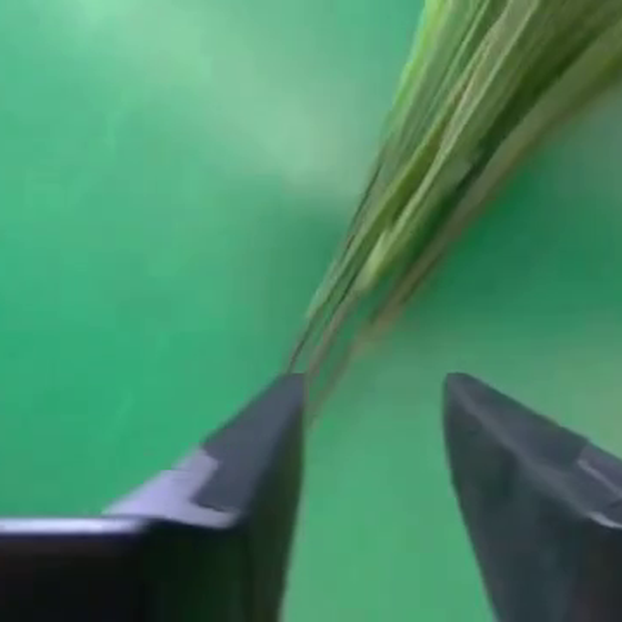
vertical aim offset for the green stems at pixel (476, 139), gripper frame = Up 46 mm.
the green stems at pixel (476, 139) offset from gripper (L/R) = Right 24 mm.
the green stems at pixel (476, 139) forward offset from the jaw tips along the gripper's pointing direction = 45 mm.
